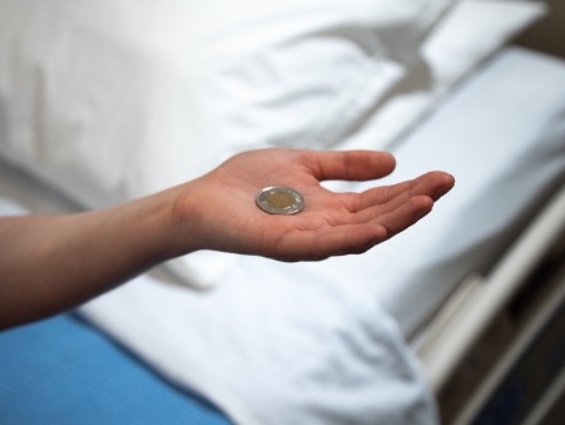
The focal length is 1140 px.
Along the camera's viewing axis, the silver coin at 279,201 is 667 millimetres out.
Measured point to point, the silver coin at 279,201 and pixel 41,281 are 194 millimetres apart.
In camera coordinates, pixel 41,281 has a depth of 765 millimetres.
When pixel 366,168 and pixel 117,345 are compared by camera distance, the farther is pixel 117,345.
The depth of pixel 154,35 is 894 millimetres.
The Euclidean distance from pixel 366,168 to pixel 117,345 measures 276 millimetres.
